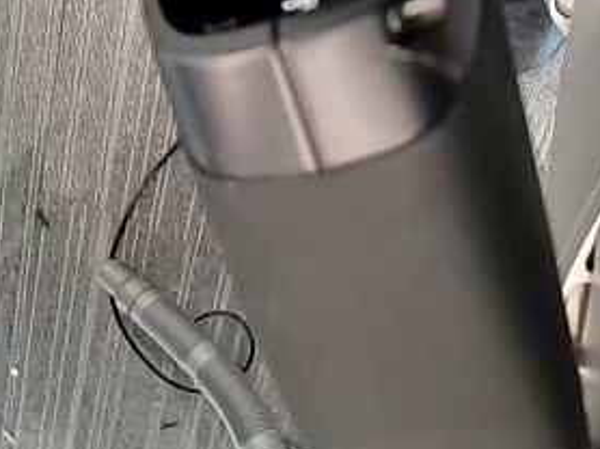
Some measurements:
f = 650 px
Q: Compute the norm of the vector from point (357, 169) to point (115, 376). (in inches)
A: 30.2
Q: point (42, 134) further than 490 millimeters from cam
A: Yes.
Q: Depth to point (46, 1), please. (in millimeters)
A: 642
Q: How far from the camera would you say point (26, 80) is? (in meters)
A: 0.668
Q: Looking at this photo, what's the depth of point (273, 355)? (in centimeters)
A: 6.2
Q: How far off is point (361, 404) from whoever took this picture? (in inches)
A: 2.4
